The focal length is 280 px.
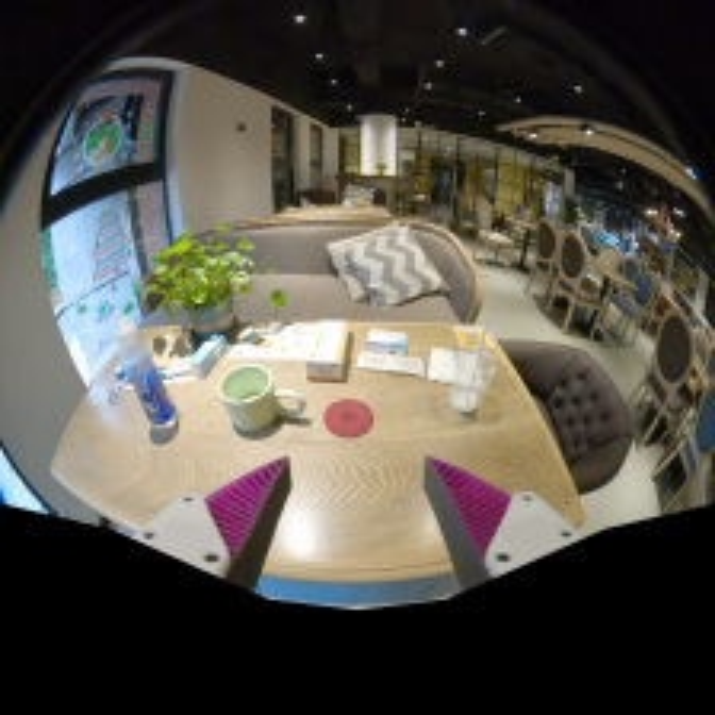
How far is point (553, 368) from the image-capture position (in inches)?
32.77

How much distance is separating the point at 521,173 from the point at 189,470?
750.0 centimetres

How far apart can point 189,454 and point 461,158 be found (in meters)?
6.803

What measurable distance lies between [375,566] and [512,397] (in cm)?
45.2

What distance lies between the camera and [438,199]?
5.366m

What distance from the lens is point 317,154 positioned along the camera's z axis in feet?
15.458

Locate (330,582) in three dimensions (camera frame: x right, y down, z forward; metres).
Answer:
(-0.038, 0.298, 0.272)

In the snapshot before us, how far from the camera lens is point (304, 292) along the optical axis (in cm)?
141.7

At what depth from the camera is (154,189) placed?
1239 mm

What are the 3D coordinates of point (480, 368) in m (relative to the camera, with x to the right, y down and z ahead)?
(0.214, 0.022, 0.461)

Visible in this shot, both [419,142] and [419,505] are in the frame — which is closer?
[419,505]

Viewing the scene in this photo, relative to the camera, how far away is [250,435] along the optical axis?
46.0 centimetres

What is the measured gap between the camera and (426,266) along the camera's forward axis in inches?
53.47

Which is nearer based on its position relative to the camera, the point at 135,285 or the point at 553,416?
the point at 553,416

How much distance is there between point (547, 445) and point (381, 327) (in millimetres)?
515

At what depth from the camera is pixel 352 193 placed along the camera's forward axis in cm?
336.6

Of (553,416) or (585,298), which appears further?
(585,298)
